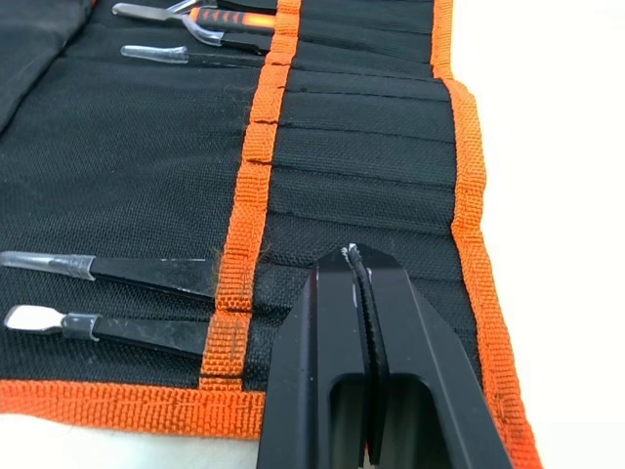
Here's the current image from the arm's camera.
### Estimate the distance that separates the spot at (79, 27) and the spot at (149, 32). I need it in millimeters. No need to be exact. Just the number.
28

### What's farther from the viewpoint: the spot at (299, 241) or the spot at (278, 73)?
spot at (278, 73)

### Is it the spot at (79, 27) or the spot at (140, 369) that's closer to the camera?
spot at (140, 369)

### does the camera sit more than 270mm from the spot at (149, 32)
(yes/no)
No.

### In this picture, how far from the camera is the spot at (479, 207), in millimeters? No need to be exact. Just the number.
113

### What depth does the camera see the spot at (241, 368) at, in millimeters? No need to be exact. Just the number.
85

